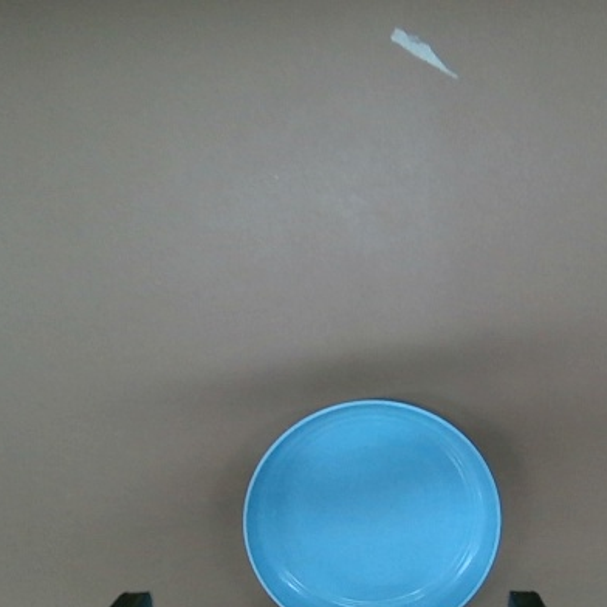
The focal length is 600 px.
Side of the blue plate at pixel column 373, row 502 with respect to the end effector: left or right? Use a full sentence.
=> To grasp the blue plate at pixel column 373, row 502, the jaws have to slide right.
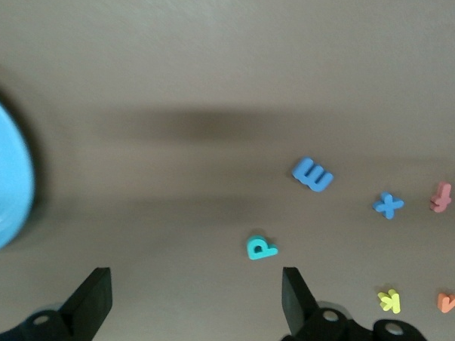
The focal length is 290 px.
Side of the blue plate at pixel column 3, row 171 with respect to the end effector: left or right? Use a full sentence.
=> To grasp the blue plate at pixel column 3, row 171, the jaws have to slide left.
